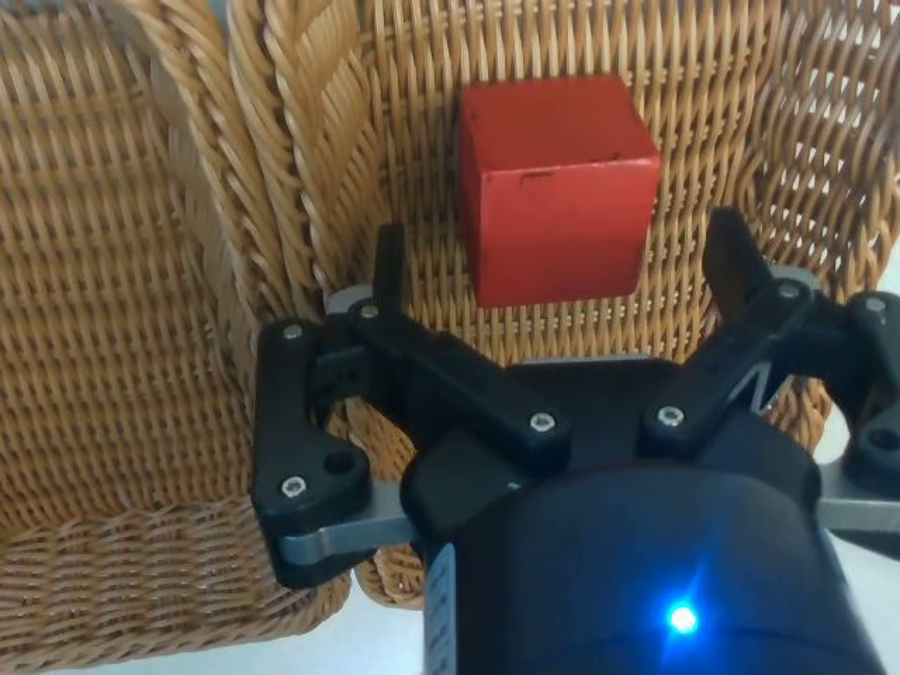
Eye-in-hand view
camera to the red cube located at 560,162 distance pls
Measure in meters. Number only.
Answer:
0.23
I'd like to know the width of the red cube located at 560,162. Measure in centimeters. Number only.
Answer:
6
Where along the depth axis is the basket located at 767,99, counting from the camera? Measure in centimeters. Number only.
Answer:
28
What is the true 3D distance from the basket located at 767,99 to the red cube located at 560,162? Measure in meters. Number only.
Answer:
0.10
